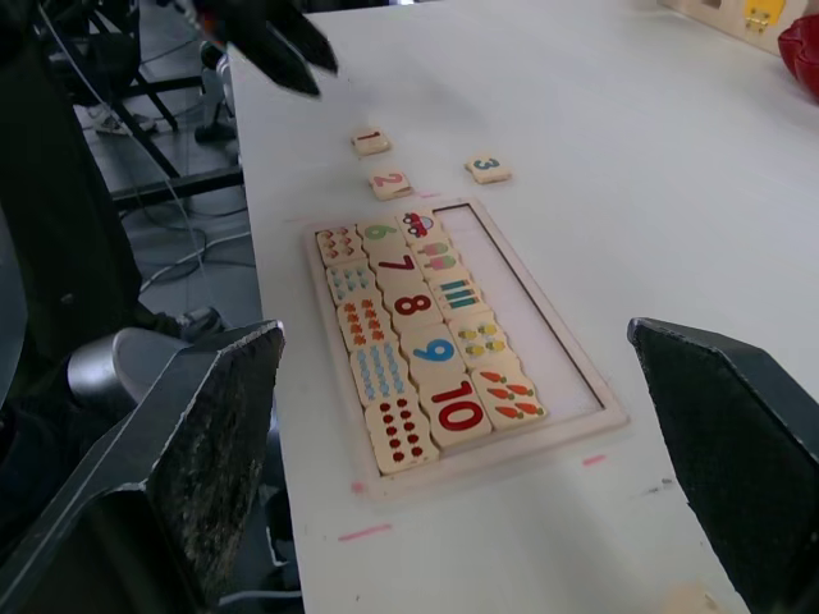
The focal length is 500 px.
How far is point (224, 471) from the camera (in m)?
0.07
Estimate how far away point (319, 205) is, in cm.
37.3
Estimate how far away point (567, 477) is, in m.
0.22
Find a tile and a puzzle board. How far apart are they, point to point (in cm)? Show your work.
Tile: at (507, 393), depth ≈ 24.6 cm
Puzzle board: at (465, 376), depth ≈ 25.5 cm
Gap in the image plane ≈ 2.1 cm
Depth gap = 25.5 - 24.6 = 0.9 cm
Straight-line distance = √(gap in the image plane² + depth gap²) = √(2.1² + 0.9²) = 2.3 cm
